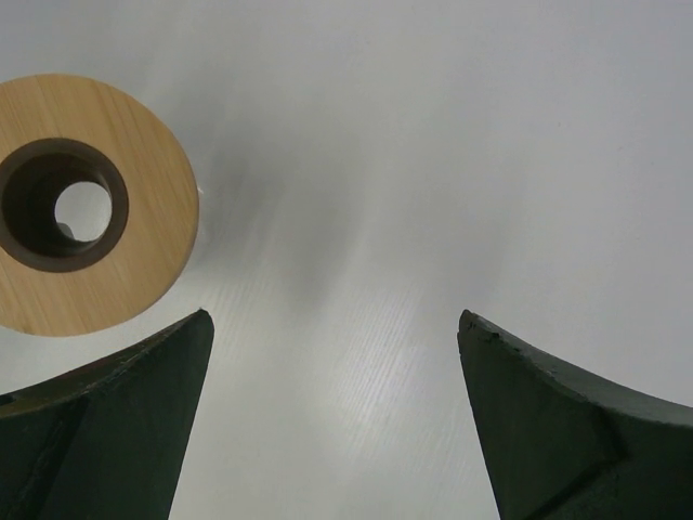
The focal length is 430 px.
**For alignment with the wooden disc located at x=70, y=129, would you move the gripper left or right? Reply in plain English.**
The lateral correction needed for the wooden disc located at x=70, y=129 is to the left.

